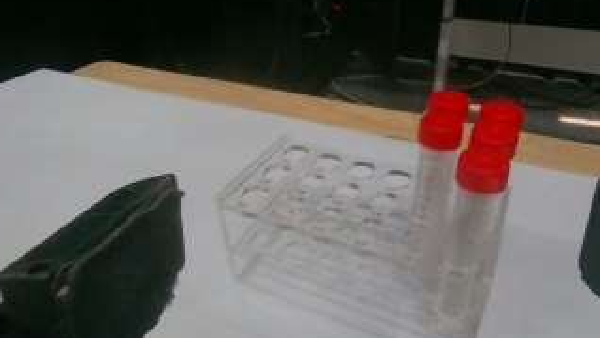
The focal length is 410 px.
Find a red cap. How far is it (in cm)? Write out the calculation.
Pixel: (482, 165)
Opposite edges: (456, 166), (508, 176)
Apparent size = sqrt((508 - 456)**2 + (176 - 166)**2) = 53 px
Physical size ~ 2.1 cm
Distance = focal length * physical size / apparent size = 410 * 2.1 / 53 = 16.2 cm
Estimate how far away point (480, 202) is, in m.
0.17
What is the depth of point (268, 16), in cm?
152.1
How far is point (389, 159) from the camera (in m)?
0.39
